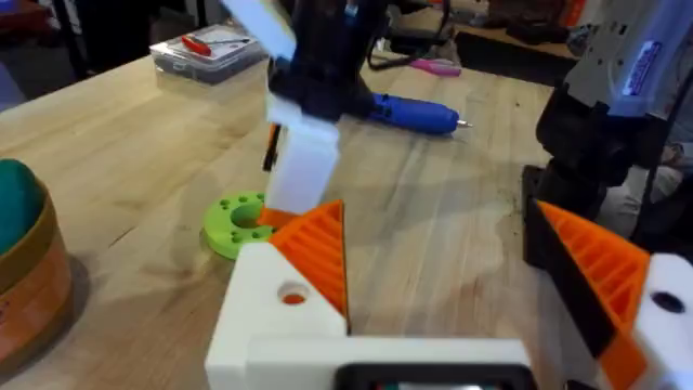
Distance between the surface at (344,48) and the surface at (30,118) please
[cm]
51.0 cm
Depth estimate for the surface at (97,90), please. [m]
0.615 m
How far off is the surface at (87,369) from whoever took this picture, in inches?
10.9 in
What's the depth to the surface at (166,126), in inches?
21.8 in
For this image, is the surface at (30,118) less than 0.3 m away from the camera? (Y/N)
N
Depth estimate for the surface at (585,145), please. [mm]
354 mm
